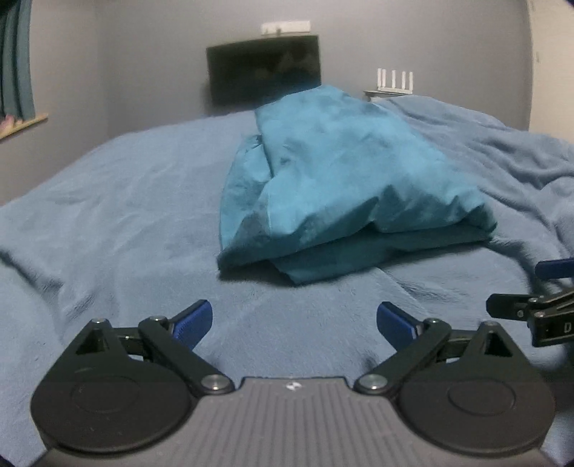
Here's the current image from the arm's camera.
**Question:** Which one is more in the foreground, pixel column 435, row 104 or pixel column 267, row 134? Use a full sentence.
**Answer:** Of pixel column 435, row 104 and pixel column 267, row 134, nearest the camera position is pixel column 267, row 134.

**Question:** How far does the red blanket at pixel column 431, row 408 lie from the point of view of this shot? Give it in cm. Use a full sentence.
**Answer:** I don't see a red blanket.

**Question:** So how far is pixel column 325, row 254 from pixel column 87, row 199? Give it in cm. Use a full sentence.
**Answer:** Pixel column 87, row 199 lies at a distance from pixel column 325, row 254 of about 47.6 cm.

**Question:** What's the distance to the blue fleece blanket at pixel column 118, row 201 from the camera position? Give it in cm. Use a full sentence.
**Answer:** The distance from the camera to the blue fleece blanket at pixel column 118, row 201 is 39.8 cm.

